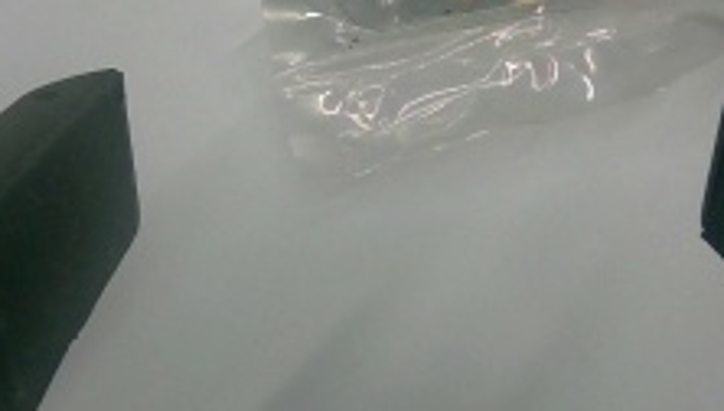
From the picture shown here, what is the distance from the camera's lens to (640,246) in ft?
0.511

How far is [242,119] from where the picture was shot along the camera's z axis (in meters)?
0.169

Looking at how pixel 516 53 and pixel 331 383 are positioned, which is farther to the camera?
pixel 516 53

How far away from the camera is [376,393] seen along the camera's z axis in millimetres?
132

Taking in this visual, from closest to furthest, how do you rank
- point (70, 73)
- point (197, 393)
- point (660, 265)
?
point (197, 393), point (660, 265), point (70, 73)

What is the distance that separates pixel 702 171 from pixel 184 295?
124 mm

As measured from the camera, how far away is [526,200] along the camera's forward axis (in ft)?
0.528

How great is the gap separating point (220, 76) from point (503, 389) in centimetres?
10.0

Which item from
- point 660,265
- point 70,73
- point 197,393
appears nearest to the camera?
point 197,393

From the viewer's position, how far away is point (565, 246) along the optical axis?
0.154 m

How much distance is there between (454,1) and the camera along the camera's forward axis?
0.193 m

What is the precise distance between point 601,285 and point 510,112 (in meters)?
0.050

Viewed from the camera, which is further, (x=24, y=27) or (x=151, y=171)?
(x=24, y=27)

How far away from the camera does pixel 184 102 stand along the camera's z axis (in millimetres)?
171

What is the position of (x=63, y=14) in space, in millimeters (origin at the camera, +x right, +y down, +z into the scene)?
(-80, -51, 187)

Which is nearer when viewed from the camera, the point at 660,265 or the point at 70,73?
the point at 660,265

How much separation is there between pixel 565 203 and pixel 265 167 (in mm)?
69

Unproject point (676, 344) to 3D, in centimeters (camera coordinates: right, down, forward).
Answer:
(6.2, 2.7, 14.2)

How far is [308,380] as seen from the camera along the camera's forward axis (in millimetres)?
133

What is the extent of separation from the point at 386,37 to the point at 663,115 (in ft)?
0.248

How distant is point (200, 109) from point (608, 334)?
10.4 centimetres

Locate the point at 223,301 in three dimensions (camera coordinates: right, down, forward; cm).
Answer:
(-2.7, 1.8, 14.1)

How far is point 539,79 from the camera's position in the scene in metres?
0.184
